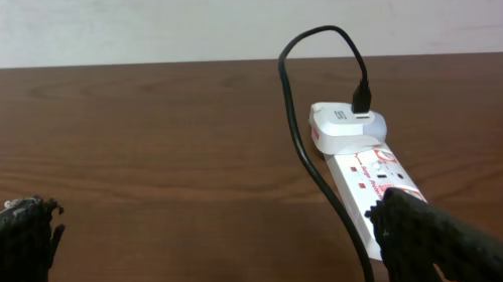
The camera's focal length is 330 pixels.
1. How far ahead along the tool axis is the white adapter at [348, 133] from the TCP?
About 21.8 cm.
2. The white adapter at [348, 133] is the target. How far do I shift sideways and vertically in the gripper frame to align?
The gripper should go 14.3 cm right and 9.2 cm down.
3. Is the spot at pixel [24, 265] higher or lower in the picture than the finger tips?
In the picture, the spot at pixel [24, 265] appears lower than the finger tips.
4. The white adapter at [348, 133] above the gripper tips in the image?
Yes.
